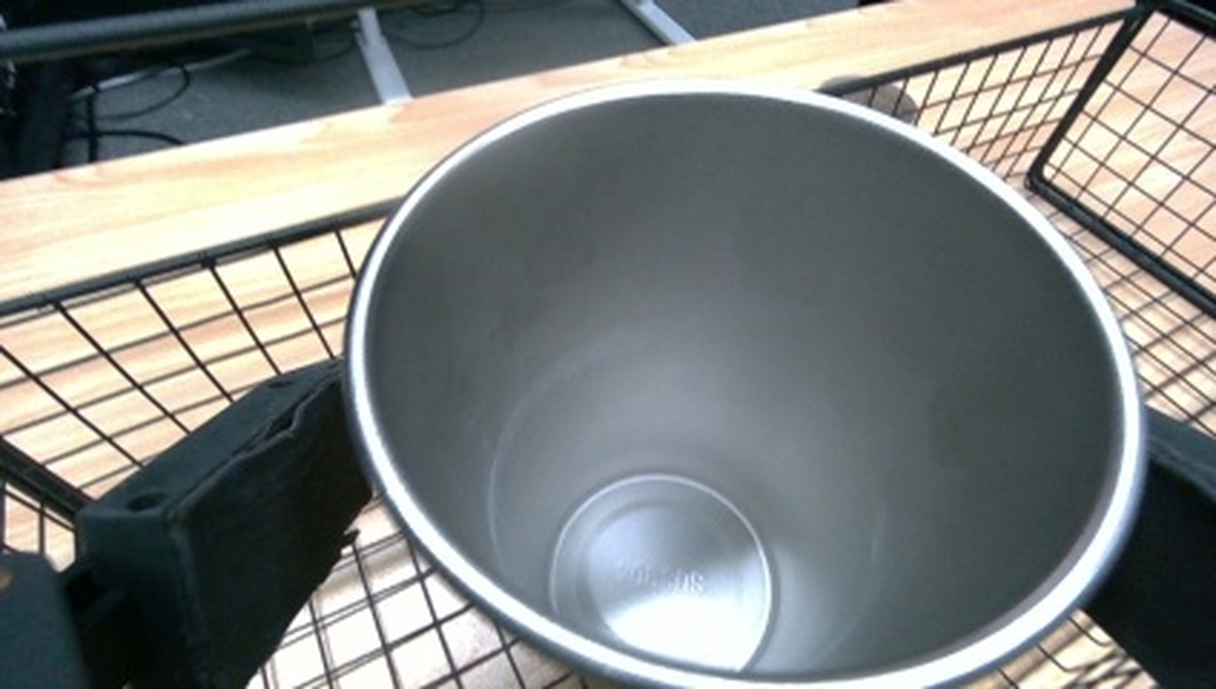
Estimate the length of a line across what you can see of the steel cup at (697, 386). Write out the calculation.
True span ≈ 7.9 cm
Opposite edges: (348, 386), (1137, 386)
Apparent span = 1137 − 348 = 789 px
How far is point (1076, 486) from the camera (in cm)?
6.3
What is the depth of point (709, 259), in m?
0.12
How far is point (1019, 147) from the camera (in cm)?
29.4
